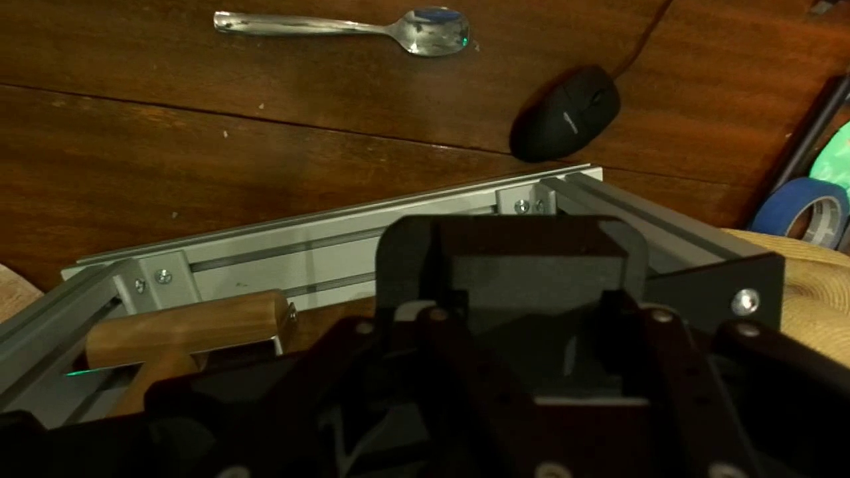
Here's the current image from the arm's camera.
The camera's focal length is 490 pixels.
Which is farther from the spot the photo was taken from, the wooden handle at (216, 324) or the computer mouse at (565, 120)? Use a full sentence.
Of the wooden handle at (216, 324) and the computer mouse at (565, 120), the camera is farther from the computer mouse.
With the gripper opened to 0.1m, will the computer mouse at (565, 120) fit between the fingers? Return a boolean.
True
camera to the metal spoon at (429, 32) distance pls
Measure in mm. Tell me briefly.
The depth of the metal spoon at (429, 32) is 409mm.
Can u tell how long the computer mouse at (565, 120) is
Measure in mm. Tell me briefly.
End to end, the computer mouse at (565, 120) spans about 107mm.
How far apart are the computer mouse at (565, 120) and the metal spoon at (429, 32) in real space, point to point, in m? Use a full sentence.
The distance of the computer mouse at (565, 120) from the metal spoon at (429, 32) is about 0.141m.
